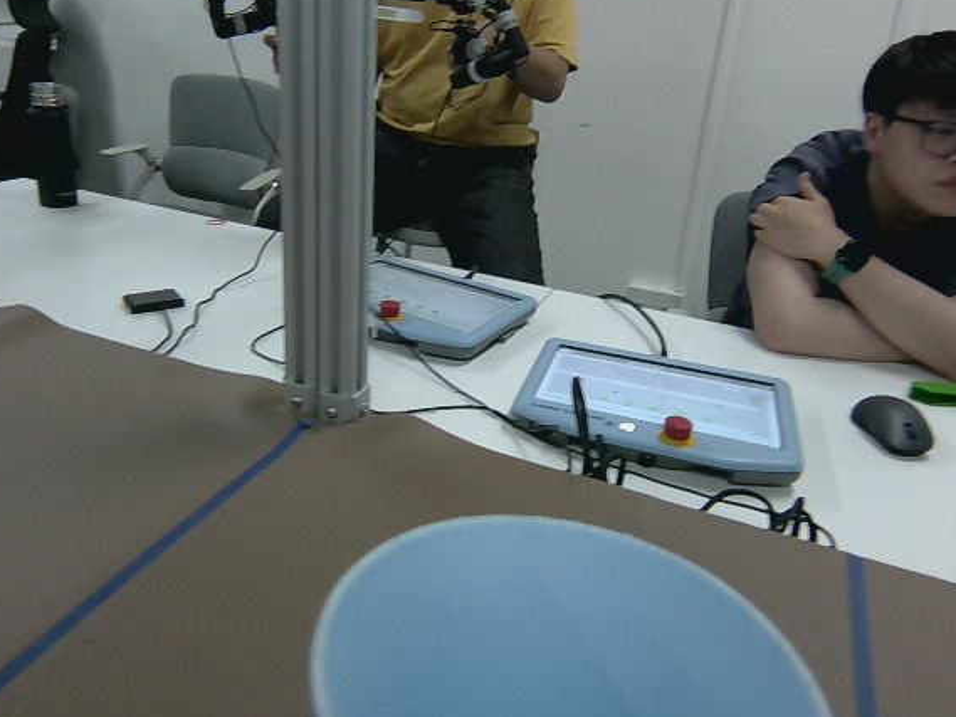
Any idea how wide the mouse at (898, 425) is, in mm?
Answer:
89 millimetres
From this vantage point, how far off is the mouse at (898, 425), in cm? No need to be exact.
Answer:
87 centimetres
